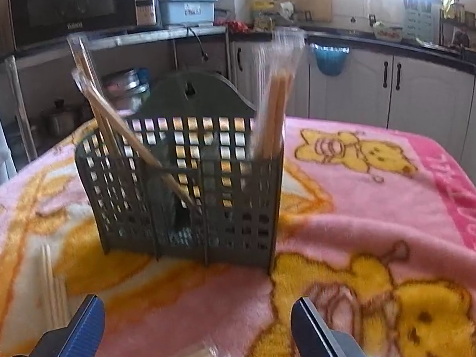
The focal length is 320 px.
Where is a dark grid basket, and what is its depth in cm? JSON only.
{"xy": [233, 223], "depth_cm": 26.3}
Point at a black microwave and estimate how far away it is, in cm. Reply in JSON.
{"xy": [29, 5], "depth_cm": 64.7}
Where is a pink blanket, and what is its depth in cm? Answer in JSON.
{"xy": [389, 237], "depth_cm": 28.0}
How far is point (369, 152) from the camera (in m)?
0.480
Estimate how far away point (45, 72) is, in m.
1.116
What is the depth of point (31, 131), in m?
1.015
